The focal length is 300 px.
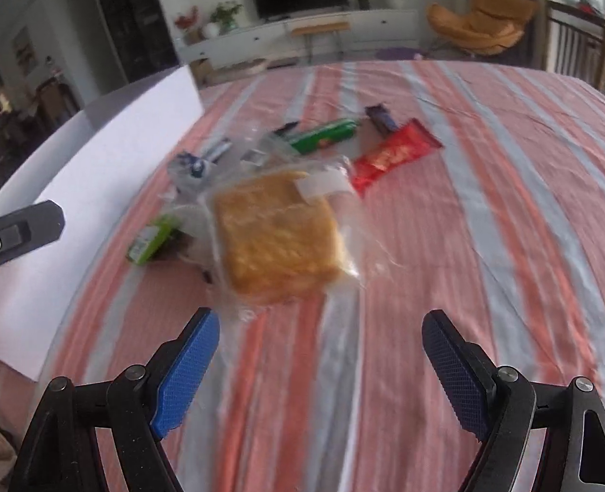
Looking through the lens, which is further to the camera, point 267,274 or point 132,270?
point 132,270

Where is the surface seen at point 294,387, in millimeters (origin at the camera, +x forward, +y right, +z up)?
(155, -5, -81)

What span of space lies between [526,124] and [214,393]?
1.429 feet

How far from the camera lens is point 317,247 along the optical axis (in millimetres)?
163

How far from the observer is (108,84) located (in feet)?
10.264

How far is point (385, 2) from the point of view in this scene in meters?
1.914

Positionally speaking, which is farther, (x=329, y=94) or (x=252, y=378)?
(x=329, y=94)

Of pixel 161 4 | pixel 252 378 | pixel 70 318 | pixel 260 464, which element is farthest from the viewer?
pixel 161 4

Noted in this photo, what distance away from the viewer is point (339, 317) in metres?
0.180

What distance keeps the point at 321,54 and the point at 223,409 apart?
283.8 centimetres

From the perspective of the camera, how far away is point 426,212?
21.9cm

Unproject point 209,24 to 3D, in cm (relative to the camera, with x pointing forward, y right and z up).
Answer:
(222.1, -96.1, 216.3)

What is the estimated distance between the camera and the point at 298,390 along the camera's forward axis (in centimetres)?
15.4

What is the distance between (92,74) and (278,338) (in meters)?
4.723

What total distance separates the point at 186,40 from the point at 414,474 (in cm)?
351.9

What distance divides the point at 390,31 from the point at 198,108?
2.508 metres

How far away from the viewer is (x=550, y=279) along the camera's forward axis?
154 mm

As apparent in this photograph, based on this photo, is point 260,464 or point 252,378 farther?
point 252,378

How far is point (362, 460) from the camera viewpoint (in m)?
0.120

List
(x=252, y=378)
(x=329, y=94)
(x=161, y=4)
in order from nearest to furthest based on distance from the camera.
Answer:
(x=252, y=378) → (x=329, y=94) → (x=161, y=4)

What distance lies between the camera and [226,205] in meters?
0.180

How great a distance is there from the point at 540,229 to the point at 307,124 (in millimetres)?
291

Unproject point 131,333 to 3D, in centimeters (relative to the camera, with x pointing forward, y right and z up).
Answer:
(20.0, -13.6, -7.0)
